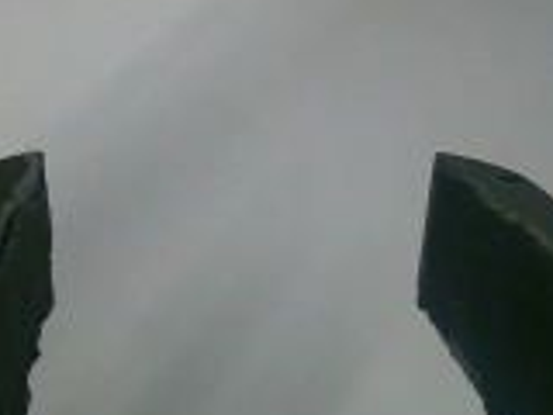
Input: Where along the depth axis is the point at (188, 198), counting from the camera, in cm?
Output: About 22.0 centimetres.
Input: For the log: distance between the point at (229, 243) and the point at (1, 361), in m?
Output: About 0.140 metres.
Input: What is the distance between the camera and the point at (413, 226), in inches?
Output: That's 9.1 inches.
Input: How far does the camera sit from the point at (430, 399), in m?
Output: About 0.204 metres.
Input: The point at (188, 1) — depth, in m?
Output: It's about 0.261 metres away.
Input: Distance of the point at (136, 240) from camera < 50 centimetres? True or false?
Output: True.
